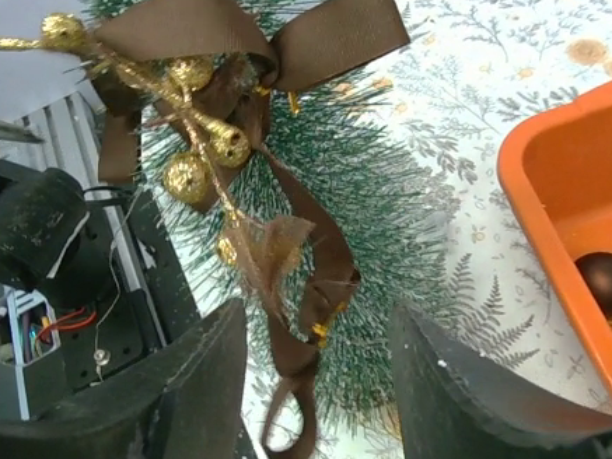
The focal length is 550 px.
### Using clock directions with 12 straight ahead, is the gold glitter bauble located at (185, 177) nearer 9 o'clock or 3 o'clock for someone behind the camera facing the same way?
9 o'clock

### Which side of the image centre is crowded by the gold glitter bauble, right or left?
left

